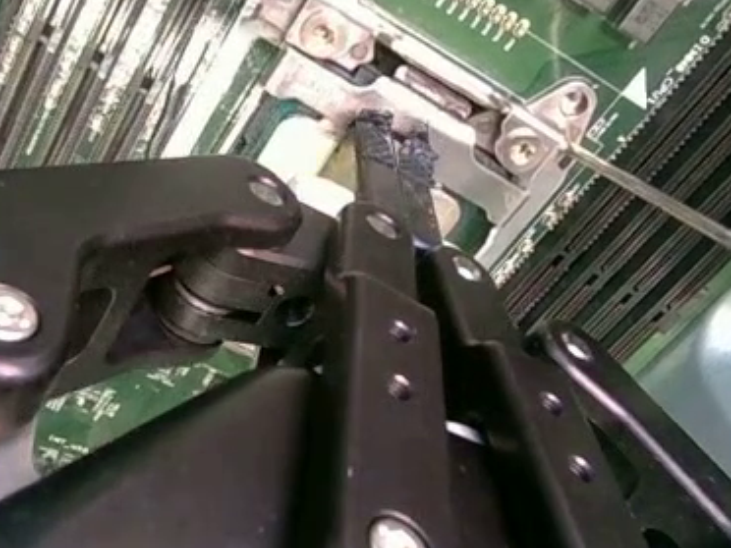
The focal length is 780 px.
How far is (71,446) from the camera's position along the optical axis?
207mm

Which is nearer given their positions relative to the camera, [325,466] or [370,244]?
[325,466]

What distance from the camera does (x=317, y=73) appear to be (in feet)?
0.473

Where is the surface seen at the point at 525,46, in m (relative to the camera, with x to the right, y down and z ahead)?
(0.031, -0.044, 0.151)

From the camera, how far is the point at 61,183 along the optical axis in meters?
0.088

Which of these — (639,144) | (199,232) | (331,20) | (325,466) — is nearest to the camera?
(325,466)

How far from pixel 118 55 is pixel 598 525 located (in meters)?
0.116

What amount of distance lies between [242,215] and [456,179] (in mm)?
66

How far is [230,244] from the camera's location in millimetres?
104

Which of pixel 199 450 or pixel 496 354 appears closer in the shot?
pixel 199 450

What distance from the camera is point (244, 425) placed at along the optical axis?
0.078 metres

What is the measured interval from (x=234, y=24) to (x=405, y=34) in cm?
3.2

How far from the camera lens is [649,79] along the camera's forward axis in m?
0.156

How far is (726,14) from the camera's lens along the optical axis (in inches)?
5.88

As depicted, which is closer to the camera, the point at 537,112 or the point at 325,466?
the point at 325,466

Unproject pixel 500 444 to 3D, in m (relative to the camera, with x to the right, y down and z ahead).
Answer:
(0.016, 0.020, 0.093)

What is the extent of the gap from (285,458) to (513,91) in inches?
4.06

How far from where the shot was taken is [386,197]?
13.2 centimetres

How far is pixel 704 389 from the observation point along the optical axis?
7.28 inches

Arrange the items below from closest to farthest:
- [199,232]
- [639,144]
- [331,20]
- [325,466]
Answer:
1. [325,466]
2. [199,232]
3. [331,20]
4. [639,144]

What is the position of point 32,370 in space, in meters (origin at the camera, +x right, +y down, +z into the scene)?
(-0.029, 0.008, 0.066)

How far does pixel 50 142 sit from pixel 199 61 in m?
0.036

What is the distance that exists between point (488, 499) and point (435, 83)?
0.087 metres
